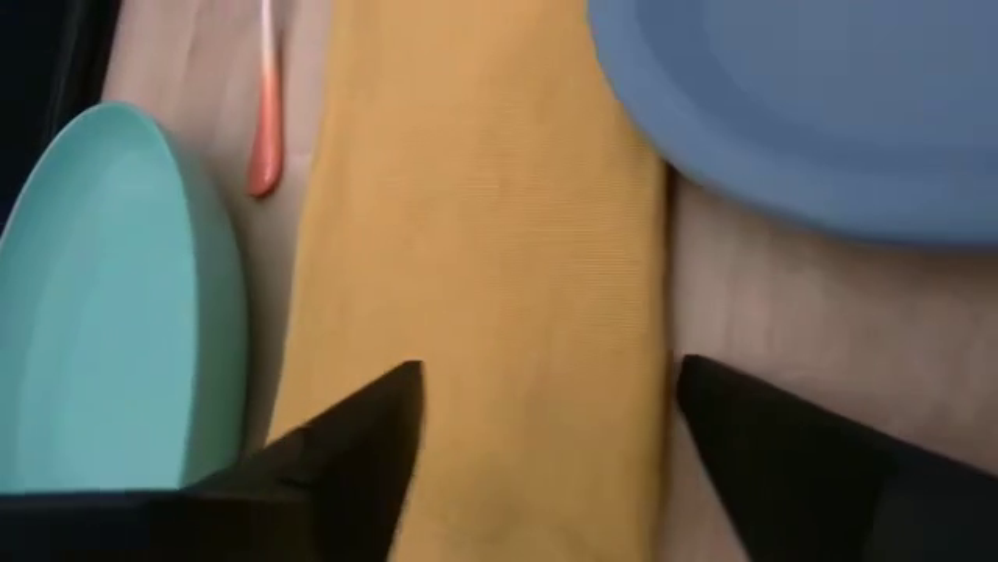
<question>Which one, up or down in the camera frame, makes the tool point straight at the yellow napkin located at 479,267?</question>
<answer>up</answer>
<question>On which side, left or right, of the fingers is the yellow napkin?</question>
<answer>left</answer>
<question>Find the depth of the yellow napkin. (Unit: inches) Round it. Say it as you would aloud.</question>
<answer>five inches</answer>
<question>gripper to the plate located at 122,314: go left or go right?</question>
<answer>left</answer>
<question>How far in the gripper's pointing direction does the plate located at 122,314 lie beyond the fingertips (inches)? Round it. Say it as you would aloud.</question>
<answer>five inches</answer>
